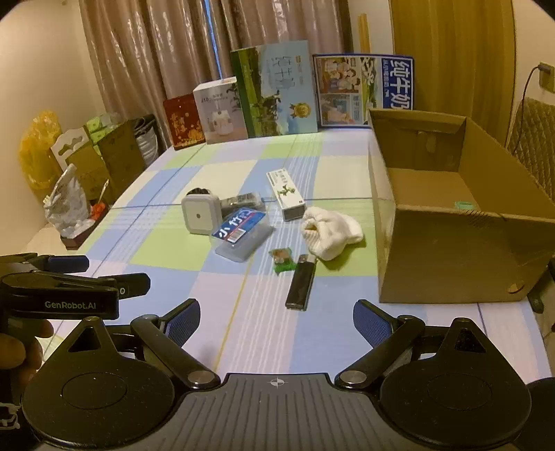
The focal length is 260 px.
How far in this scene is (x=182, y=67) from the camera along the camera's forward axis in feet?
4.359

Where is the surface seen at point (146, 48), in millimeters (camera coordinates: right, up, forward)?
(-858, 1259, 1199)

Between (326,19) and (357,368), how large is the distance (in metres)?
1.663

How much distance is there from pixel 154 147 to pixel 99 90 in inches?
31.10

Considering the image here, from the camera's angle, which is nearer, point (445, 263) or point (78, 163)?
point (445, 263)

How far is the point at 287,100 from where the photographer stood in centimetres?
62.8

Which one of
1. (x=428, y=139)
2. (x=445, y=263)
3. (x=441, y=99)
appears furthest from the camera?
(x=441, y=99)

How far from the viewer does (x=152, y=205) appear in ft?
1.721

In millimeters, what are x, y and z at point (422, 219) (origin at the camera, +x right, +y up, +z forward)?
(119, 17, 188)

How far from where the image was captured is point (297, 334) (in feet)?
0.858

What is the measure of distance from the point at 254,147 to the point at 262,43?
3.559ft

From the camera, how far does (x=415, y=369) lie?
5.5 cm

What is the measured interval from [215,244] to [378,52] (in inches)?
35.77

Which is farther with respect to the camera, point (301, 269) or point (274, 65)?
point (274, 65)

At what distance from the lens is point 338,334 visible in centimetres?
25.3

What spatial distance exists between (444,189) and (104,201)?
1390mm

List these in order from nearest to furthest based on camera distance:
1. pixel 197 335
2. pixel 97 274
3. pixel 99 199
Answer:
pixel 197 335, pixel 97 274, pixel 99 199

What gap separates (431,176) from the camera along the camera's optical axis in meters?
0.450

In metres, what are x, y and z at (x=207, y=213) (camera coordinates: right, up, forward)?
(-0.108, 0.042, 0.396)

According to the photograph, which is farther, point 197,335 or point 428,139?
point 428,139

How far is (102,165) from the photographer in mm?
1046

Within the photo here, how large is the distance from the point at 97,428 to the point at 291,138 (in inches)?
28.42

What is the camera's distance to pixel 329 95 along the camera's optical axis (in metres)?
0.633
